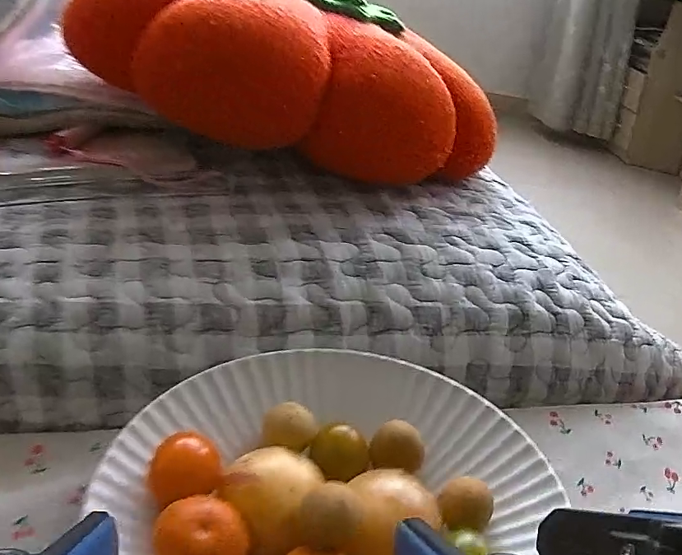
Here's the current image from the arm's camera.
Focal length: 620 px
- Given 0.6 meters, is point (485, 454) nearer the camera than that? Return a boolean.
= true
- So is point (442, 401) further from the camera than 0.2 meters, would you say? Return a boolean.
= true
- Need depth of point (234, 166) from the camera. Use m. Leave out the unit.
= 0.456
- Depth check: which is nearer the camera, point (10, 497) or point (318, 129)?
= point (10, 497)
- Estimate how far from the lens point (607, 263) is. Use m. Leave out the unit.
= 1.413
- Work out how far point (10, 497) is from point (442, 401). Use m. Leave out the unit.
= 0.225
